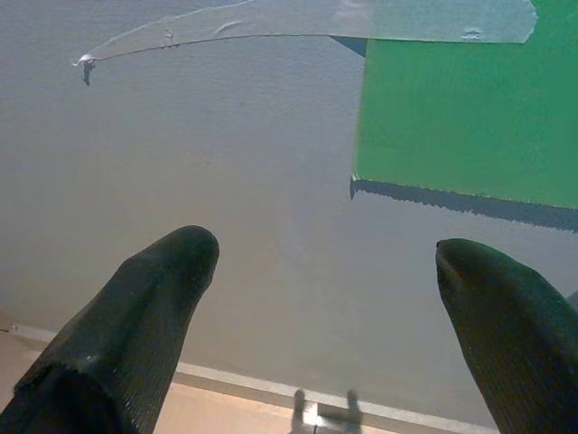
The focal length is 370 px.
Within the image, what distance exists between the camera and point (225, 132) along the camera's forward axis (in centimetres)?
28.4

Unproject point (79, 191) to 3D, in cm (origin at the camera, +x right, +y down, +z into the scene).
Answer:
(-21.5, -2.5, 36.9)

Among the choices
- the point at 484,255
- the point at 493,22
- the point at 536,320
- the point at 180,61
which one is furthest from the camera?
the point at 180,61

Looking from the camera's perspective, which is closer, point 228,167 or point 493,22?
point 493,22

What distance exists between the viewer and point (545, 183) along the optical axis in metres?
0.25

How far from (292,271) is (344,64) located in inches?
8.64

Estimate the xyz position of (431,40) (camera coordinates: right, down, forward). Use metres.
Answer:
(0.077, -0.098, 0.203)

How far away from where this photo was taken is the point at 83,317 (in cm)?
6.2

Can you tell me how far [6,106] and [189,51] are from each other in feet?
0.63

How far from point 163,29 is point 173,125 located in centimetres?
7.2

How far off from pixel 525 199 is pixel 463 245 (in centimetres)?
20.9

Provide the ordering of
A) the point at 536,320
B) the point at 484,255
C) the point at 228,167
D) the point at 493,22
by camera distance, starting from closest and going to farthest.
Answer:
the point at 536,320 → the point at 484,255 → the point at 493,22 → the point at 228,167

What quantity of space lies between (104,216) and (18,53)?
165mm

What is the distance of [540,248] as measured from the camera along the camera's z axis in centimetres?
28.8

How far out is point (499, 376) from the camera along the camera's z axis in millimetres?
72

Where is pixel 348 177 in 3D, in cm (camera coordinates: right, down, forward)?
(4.3, -3.0, 28.5)

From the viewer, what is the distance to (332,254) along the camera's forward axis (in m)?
0.35

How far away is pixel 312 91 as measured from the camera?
24.6cm

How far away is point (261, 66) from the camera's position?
24.3 cm

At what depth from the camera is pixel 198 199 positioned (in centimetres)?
33.9

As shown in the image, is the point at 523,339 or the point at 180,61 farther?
the point at 180,61

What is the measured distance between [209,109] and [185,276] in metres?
0.21

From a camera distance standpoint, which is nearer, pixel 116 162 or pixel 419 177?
pixel 419 177
